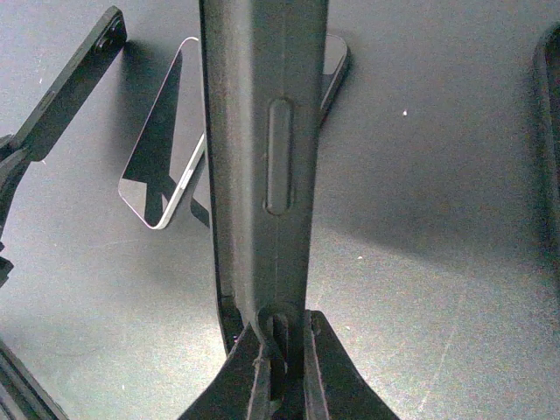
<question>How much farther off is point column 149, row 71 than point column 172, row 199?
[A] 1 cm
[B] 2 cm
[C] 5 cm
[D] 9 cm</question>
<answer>C</answer>
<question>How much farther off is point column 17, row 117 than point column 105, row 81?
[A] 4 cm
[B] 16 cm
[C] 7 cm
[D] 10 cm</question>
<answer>D</answer>
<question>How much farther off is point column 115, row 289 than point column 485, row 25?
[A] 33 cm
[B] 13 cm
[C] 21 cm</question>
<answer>B</answer>
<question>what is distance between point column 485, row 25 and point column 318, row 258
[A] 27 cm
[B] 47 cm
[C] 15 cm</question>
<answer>C</answer>
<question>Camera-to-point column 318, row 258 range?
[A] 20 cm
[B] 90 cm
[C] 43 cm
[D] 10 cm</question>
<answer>A</answer>
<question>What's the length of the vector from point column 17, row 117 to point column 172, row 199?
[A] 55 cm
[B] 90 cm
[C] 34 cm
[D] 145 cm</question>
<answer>C</answer>
